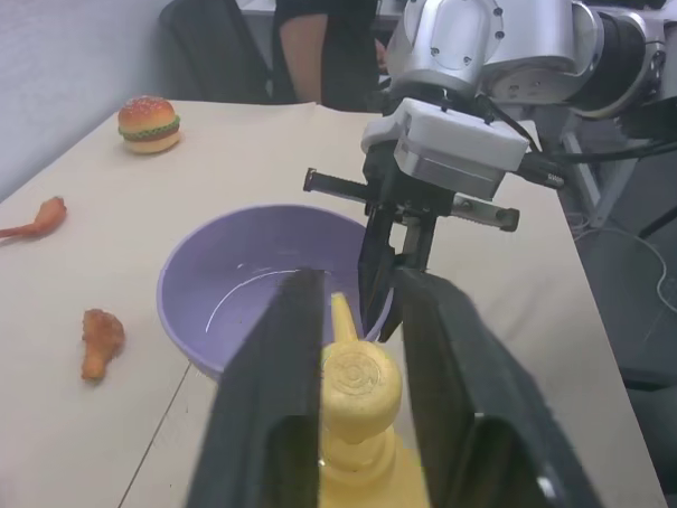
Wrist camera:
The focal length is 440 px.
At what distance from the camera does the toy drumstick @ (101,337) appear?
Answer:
roughly 376 mm
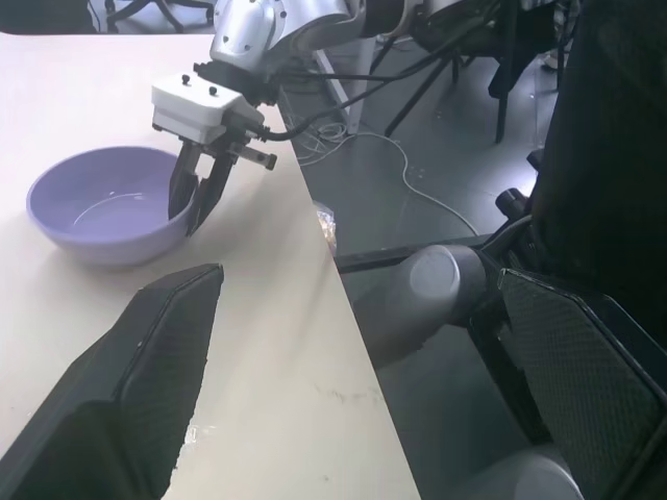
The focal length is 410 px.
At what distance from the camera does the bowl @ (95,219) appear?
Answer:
roughly 365 mm
